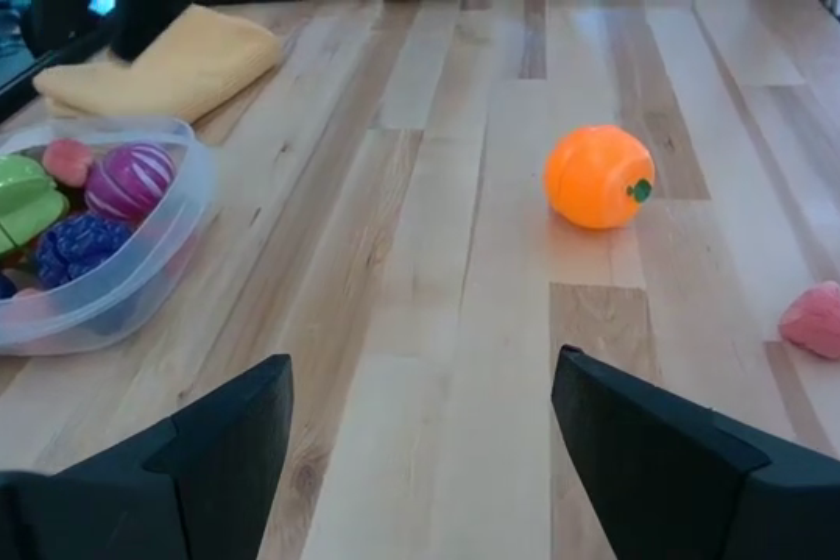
Need depth of the folded orange cloth from the camera.
About 461 millimetres
check: width of the orange fruit < 20 millimetres? Answer yes or no.
No
Camera distance of the orange fruit?
About 261 millimetres
Distance between the folded orange cloth at (165, 63) and the orange fruit at (599, 177) please
About 396 millimetres
